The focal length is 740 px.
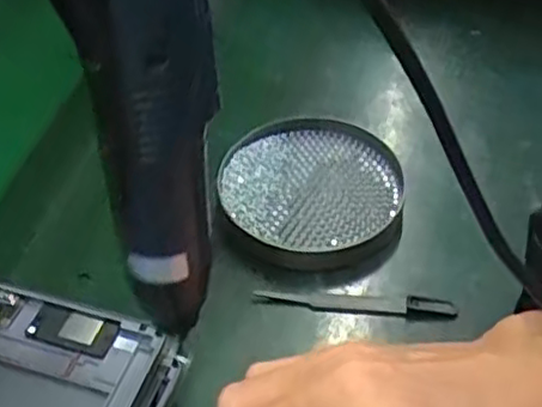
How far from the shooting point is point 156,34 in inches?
7.61

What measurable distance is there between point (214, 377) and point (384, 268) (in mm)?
116

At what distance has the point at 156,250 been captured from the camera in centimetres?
25.3

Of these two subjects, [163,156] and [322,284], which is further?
[322,284]

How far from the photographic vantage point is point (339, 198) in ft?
1.503

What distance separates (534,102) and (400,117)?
0.371ft

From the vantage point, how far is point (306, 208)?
0.453 metres

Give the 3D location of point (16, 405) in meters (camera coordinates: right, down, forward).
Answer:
(-0.109, 0.086, 0.325)

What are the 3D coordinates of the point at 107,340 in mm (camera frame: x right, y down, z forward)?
(-75, 63, 344)

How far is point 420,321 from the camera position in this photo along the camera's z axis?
0.409 metres

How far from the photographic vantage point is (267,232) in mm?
441

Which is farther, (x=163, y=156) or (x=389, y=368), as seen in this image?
(x=389, y=368)

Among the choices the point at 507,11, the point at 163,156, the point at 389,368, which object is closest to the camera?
the point at 163,156

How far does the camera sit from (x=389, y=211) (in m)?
0.451

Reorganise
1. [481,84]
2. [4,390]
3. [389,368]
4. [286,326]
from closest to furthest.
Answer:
1. [389,368]
2. [4,390]
3. [286,326]
4. [481,84]

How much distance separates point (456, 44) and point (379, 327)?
28.4 centimetres

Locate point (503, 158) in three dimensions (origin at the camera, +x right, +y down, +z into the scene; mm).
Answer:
(166, -32, 522)

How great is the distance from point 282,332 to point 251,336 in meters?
0.017

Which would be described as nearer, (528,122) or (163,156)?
(163,156)

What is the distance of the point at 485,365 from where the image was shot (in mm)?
293

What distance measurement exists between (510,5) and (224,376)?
50.8 centimetres

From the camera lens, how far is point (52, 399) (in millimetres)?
325

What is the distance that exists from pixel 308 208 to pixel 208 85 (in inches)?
9.50
